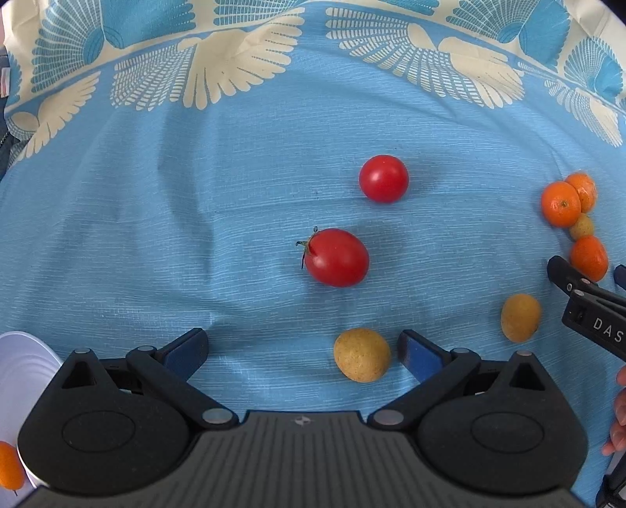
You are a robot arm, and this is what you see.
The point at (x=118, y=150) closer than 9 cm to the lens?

no

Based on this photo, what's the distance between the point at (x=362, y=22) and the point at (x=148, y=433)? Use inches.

about 14.3 in

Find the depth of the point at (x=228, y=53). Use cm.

about 23.5 cm

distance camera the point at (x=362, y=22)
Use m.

about 0.231 m

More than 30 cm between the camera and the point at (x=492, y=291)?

no

